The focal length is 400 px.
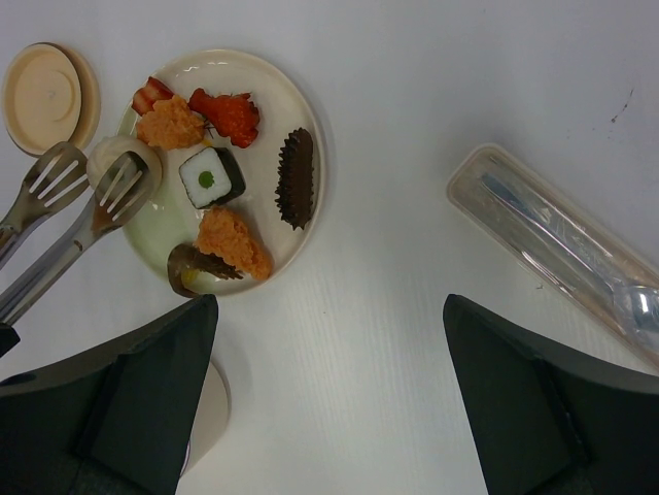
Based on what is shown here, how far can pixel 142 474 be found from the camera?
9.4 centimetres

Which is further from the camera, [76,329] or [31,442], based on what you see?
[76,329]

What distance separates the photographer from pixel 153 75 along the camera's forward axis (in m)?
0.35

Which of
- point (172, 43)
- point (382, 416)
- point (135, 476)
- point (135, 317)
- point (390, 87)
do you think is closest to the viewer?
point (135, 476)

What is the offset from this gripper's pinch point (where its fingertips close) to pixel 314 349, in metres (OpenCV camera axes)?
(-0.014, 0.063, 0.193)

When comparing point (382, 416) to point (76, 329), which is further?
point (76, 329)

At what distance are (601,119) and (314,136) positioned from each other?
20.1cm

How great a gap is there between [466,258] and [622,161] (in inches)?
4.68

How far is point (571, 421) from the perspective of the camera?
0.07 metres

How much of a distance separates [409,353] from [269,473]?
17.7cm

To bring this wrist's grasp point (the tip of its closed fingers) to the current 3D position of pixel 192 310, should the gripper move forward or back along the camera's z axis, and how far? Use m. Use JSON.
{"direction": "back", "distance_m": 0.022}

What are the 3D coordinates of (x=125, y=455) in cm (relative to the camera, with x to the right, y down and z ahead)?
(-4.5, 4.4, 8.6)

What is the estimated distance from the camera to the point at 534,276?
28.7 centimetres

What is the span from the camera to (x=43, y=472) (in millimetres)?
64

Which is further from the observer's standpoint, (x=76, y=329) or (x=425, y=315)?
(x=76, y=329)

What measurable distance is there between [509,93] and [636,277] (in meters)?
0.15

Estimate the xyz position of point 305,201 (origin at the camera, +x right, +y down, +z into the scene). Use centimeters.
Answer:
(-2.2, -3.9, 31.4)

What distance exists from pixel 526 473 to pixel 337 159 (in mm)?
269

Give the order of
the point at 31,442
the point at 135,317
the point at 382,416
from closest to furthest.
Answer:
the point at 31,442
the point at 382,416
the point at 135,317

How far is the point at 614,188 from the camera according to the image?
268 millimetres

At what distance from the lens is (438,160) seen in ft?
0.98

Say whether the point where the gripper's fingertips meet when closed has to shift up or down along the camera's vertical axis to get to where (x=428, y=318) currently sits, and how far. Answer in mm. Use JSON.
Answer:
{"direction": "down", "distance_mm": 32}

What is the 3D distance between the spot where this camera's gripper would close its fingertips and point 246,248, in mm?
182

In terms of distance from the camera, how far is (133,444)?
0.09 metres

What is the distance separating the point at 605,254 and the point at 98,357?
29.9 cm

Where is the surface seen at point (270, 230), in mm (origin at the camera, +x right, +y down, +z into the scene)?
(-53, -18, 336)

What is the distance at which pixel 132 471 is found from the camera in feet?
0.29
